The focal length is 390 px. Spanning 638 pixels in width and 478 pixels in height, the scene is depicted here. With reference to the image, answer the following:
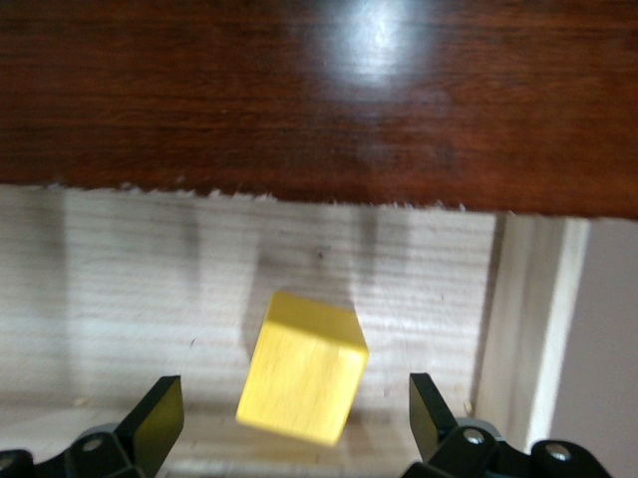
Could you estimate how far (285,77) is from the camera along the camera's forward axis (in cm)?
12.1

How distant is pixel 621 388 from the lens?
234 millimetres

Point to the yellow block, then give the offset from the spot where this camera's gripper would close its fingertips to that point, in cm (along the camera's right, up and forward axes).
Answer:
[304, 363], offset (0.3, 0.5, 0.8)

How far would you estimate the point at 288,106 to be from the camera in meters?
0.121

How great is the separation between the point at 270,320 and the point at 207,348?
0.229ft

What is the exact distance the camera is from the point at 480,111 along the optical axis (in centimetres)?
12.3

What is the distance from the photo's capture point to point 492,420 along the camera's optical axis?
208mm

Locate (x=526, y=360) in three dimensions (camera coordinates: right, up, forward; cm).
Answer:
(9.9, -5.8, 18.4)

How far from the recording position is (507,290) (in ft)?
0.665

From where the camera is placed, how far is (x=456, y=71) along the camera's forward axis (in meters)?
0.122

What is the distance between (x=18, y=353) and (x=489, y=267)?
27.4 cm

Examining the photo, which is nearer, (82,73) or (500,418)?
(82,73)

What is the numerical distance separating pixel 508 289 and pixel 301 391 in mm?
119

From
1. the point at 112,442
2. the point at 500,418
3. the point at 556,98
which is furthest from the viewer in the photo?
the point at 500,418

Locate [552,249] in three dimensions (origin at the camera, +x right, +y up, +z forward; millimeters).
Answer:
(103, -4, 170)

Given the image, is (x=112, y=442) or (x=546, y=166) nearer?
(x=112, y=442)

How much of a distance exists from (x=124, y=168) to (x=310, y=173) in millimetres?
59

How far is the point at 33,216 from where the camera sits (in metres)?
0.210
